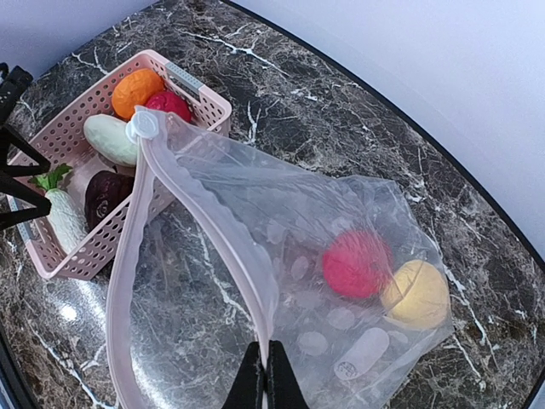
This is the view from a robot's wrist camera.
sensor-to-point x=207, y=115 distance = 374 millimeters
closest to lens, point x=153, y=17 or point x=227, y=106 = Point x=227, y=106
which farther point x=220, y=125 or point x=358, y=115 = Point x=358, y=115
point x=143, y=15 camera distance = 561 millimeters
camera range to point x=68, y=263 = 264 millimeters
